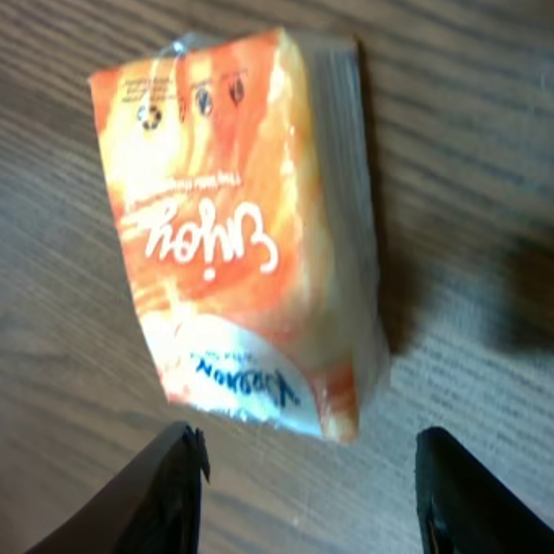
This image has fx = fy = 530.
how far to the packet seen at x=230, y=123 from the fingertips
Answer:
About 5.9 centimeters.
